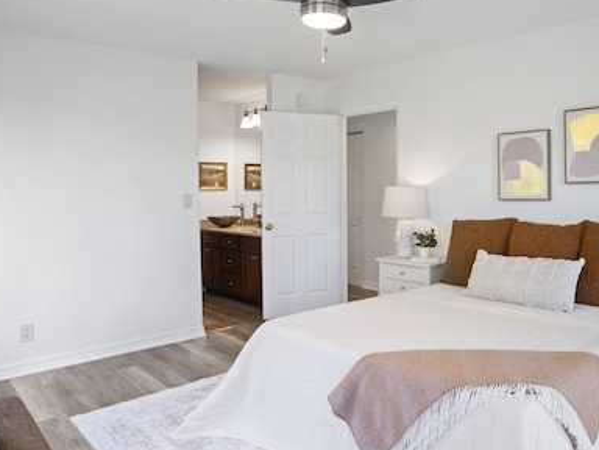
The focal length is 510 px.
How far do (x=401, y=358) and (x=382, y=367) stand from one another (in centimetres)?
9

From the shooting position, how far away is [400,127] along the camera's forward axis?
458 centimetres

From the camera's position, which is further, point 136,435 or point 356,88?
point 356,88

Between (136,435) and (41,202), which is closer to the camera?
(136,435)

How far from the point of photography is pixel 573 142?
11.1 feet

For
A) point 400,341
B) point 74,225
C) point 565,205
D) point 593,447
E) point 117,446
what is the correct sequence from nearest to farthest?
1. point 593,447
2. point 400,341
3. point 117,446
4. point 565,205
5. point 74,225

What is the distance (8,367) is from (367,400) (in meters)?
2.92

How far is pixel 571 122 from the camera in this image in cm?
337

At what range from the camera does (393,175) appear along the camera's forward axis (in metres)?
6.11

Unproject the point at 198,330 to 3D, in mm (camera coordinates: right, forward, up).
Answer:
(-873, 4720, -927)

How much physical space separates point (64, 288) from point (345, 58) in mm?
2916

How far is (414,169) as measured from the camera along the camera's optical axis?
4.53m

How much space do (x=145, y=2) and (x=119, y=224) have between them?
183cm

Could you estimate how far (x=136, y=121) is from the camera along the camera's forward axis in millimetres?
4284

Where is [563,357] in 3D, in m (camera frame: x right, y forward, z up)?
(1.08, 2.01, -0.54)

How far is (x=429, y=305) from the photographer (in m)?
3.00

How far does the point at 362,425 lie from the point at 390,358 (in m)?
0.29

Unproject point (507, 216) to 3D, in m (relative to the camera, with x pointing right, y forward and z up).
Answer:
(1.62, 3.81, 0.07)

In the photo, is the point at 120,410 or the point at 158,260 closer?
the point at 120,410

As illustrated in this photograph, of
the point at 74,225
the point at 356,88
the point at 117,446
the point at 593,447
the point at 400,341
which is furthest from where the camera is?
the point at 356,88

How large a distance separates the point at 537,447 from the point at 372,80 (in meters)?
3.86

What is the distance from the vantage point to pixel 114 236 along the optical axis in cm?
426

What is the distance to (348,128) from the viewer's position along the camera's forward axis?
262 inches
